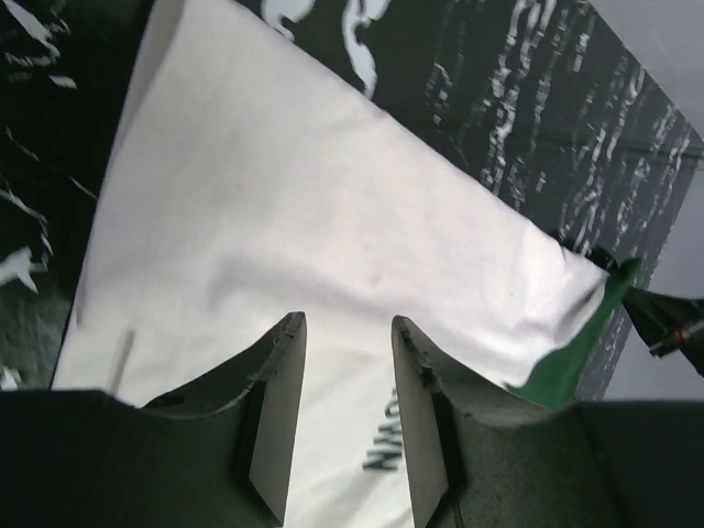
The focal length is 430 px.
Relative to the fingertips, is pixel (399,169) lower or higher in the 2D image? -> higher
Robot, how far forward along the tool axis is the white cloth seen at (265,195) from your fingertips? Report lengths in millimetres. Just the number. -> 65
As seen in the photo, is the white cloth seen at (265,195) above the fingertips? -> yes
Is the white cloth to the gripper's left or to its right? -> left
